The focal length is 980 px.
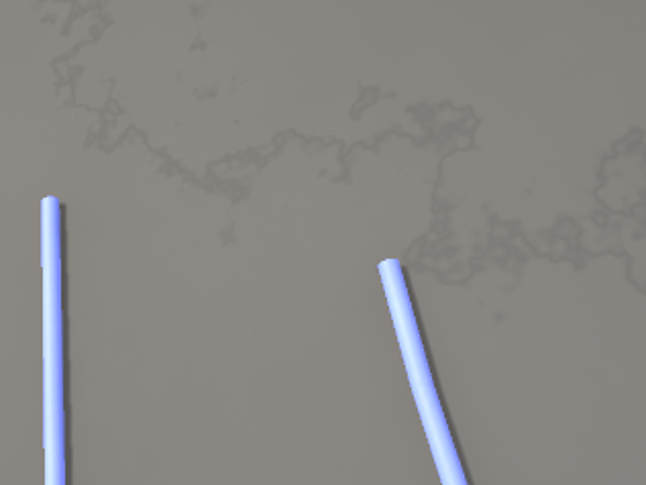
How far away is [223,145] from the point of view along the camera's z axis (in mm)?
263

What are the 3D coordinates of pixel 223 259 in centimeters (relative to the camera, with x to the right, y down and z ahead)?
(-2.6, 0.4, 25.0)

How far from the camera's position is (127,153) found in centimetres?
27.3

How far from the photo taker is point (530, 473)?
0.205 metres

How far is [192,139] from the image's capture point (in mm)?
267

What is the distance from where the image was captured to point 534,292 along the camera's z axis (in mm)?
219

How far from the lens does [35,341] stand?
261 mm

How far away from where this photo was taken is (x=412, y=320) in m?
0.222

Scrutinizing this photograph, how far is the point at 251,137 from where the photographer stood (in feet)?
0.855

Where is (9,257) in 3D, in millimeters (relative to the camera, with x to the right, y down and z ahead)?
(-89, 4, 275)

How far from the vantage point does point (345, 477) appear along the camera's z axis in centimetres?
21.8
